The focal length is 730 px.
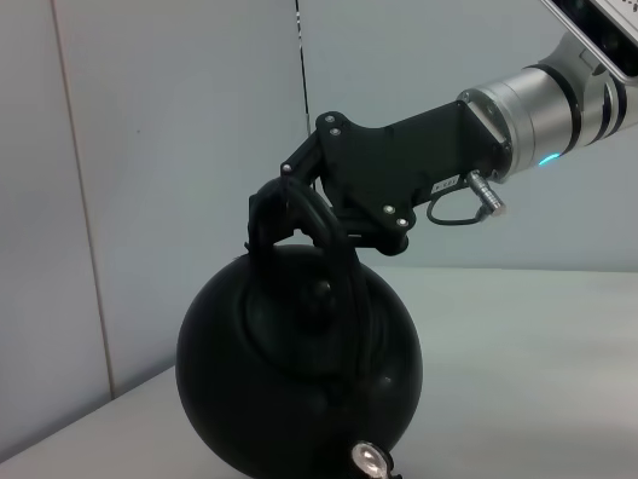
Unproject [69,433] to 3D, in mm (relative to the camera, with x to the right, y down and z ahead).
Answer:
(-184, 143, 544)

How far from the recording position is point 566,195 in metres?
0.838

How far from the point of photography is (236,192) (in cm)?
78.6

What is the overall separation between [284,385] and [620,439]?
23.9 centimetres

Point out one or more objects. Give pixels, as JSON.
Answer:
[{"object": "handle", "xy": [326, 241]}]

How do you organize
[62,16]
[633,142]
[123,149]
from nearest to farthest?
[62,16], [123,149], [633,142]

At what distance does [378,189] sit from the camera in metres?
0.378

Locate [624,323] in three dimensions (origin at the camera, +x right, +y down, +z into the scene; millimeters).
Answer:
(265, 73, 654)

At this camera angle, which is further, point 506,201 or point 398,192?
point 506,201

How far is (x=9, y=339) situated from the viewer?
0.535 m

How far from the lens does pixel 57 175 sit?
1.875 ft

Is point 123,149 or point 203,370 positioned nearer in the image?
point 203,370

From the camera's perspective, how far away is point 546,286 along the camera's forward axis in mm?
797

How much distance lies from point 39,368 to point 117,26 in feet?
0.962

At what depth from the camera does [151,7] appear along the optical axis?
66.8 centimetres

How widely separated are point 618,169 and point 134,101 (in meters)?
0.514

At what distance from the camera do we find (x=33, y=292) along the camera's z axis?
552 millimetres

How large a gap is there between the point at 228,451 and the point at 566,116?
241 millimetres
